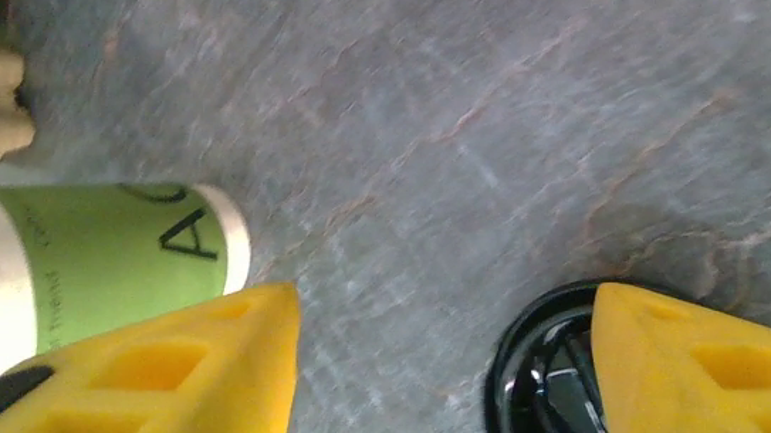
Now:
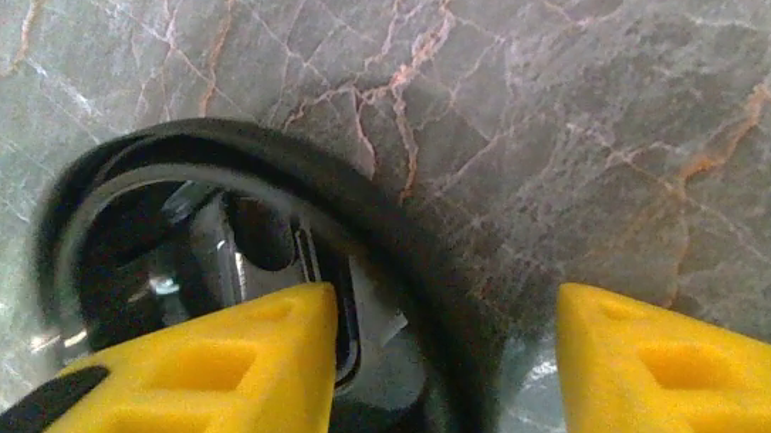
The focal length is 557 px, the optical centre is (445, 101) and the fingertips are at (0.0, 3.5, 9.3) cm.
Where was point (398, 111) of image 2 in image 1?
[741, 259]
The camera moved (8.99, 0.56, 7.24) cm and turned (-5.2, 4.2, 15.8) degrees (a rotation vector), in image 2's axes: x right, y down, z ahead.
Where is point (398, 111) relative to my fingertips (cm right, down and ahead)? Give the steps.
Same point in image 1: (741, 259)
Lens distortion: small
Without the rotation = (741, 259) rotated by (5.2, -4.2, -15.8) degrees = (710, 125)
Shift in x = 710 − 398 = 312 px
Pixels from centre = 710 − 445 = 265 px
Depth = (focal length × move right − pixels from centre × move ahead) / shift = (557 × 8.99 − 265 × 7.24) / 312 = (5007.43 − 1918.6) / 312 = 3088.83 / 312 = 9.9 cm
Right of the camera = (x − centre x) × depth / focal length = (398 − 445) × 9.9 / 557 = -0.8 cm
Down from the camera = (y − centre y) × depth / focal length = (111 − 101) × 9.9 / 557 = 0.2 cm
From the fingertips = (right, down, depth) − fingertips = (-0.8, 0.2, 9.9) − (0.0, 3.5, 9.3) = (-0.8, -3.3, 0.6) cm
Would closing now pinch that exact spot? no
